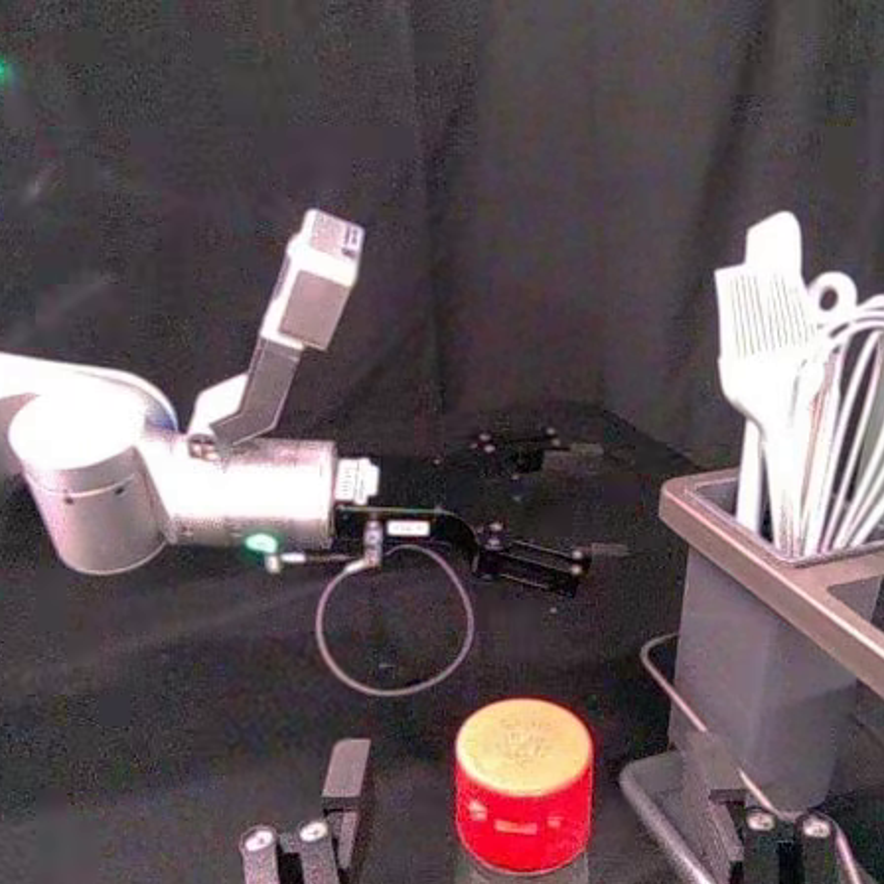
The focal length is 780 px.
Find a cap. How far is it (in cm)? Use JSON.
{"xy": [523, 784], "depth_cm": 15.3}
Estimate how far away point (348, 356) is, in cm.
79.9
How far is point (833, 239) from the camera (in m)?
0.82
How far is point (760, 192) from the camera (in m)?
0.81
